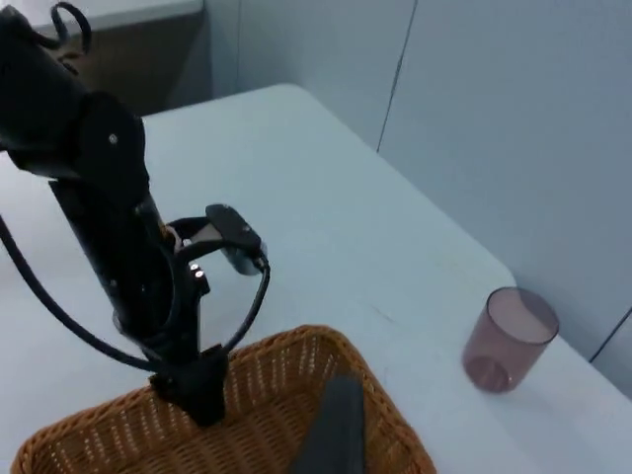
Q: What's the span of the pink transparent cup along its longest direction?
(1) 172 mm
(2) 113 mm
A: (2)
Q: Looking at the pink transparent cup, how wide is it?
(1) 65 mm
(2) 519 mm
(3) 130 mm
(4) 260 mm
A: (1)
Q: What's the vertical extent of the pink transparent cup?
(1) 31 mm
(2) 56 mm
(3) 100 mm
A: (3)
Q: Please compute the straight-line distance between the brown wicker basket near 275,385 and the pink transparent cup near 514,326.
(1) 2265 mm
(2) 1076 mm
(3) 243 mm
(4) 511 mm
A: (3)
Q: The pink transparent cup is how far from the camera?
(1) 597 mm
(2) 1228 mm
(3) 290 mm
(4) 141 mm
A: (1)
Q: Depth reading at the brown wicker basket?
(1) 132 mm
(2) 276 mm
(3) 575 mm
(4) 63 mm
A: (3)
